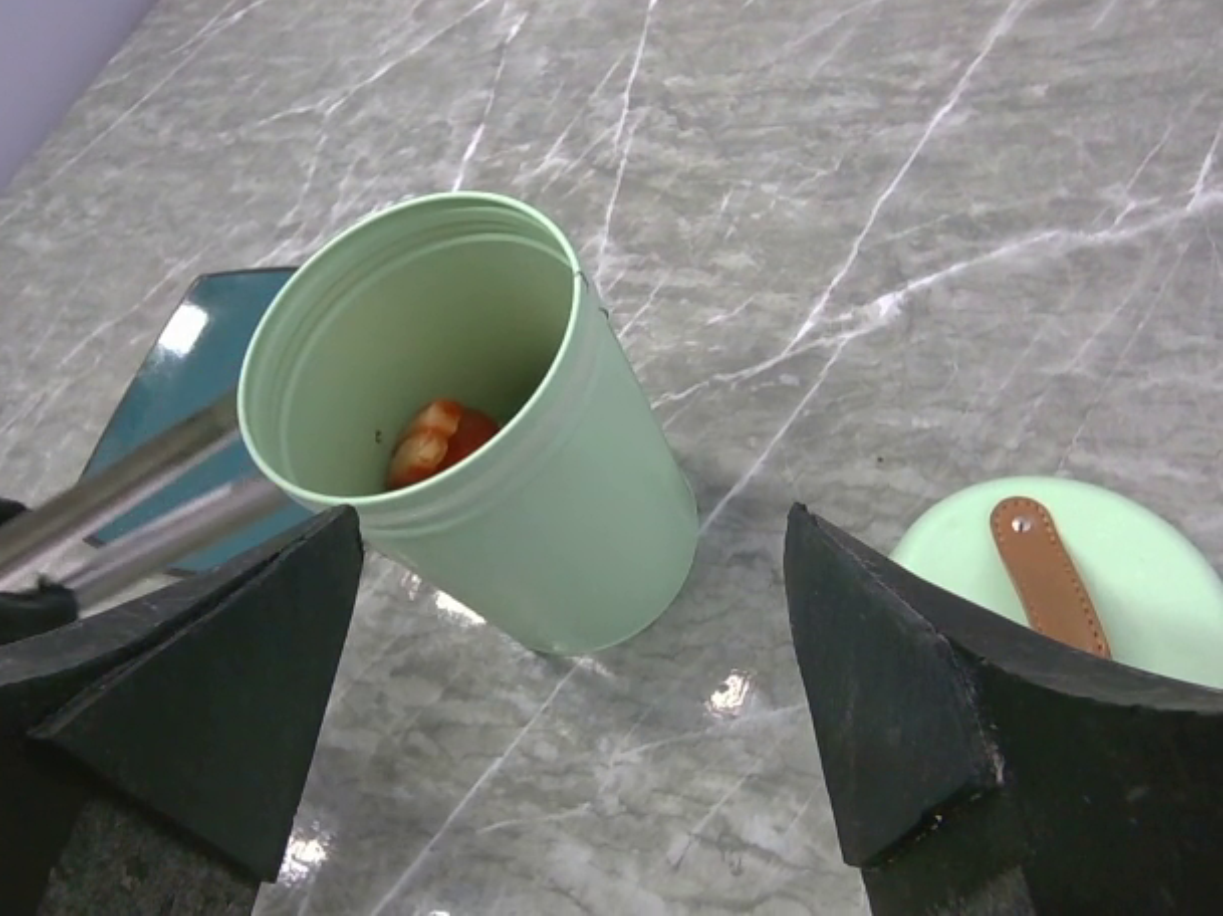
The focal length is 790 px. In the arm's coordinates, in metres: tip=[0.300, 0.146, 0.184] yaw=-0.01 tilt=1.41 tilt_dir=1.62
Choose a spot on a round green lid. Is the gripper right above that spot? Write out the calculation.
Round green lid: pixel (1153, 585)
Where the gripper would land: (739, 707)
Error right in the image ≈ 0.139 m
Error up in the image ≈ 0.024 m
Image right, in the arm's axes = (cos(yaw), sin(yaw)) = (cos(-0.01), sin(-0.01)) = (1.000, -0.010)
Image up, in the arm's axes = (-sin(yaw), cos(yaw)) = (0.010, 1.000)
Move = error right * image right + error up * image up = 0.139 * (1.000, -0.010) + 0.024 * (0.010, 1.000) = (0.139, 0.023) m
Target = tip + move = (0.300, 0.146) + (0.139, 0.023) = (0.439, 0.169) m
Length of the move = sqrt(0.139^2 + 0.023^2) = 0.141 m
Lined up (within 0.02 m)? 0.141 >= 0.02, so no
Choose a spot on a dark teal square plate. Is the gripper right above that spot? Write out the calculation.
Dark teal square plate: pixel (189, 368)
Where the gripper would land: (739, 707)
Error right in the image ≈ -0.296 m
Error up in the image ≈ 0.198 m
Image right, in the arm's axes = (cos(yaw), sin(yaw)) = (cos(-0.01), sin(-0.01)) = (1.000, -0.010)
Image up, in the arm's axes = (-sin(yaw), cos(yaw)) = (0.010, 1.000)
Move = error right * image right + error up * image up = -0.296 * (1.000, -0.010) + 0.198 * (0.010, 1.000) = (-0.294, 0.201) m
Target = tip + move = (0.300, 0.146) + (-0.294, 0.201) = (0.006, 0.347) m
Length of the move = sqrt((-0.294)^2 + 0.201^2) = 0.356 m
Lined up (within 0.02 m)? 0.356 >= 0.02, so no
